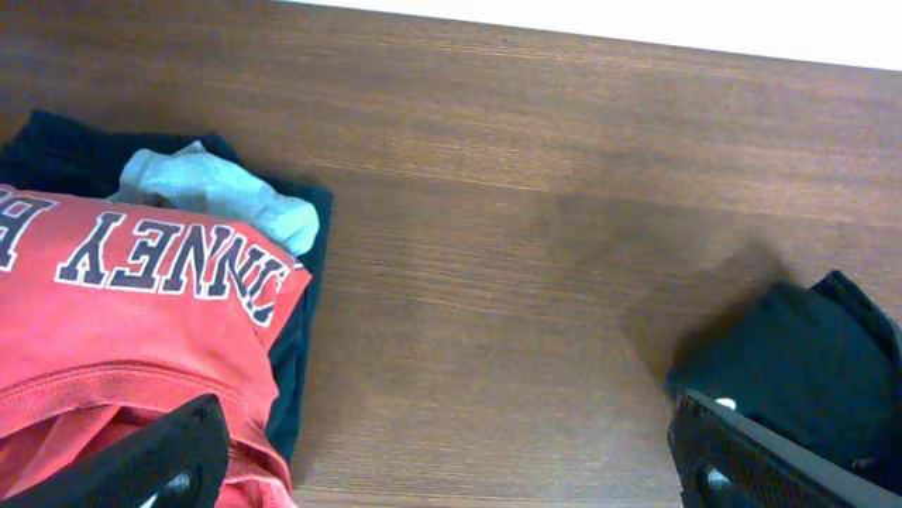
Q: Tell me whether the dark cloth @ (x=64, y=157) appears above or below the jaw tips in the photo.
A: Above
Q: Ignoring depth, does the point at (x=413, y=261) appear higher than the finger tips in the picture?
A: Yep
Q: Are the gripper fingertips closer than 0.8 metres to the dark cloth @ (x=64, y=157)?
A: Yep
